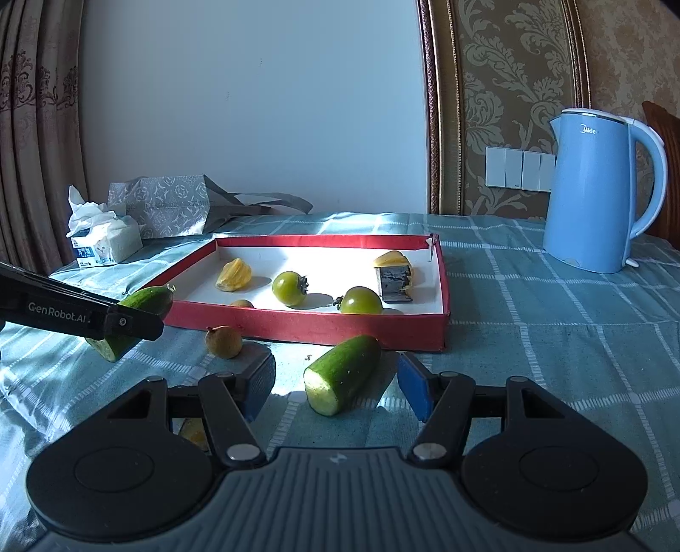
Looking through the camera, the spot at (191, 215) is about 55.9 centimeters away.
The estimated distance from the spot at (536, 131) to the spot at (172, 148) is 99.5 centimeters.
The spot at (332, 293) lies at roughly 33.8 centimeters from the camera.
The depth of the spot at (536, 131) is 54.2 centimeters.
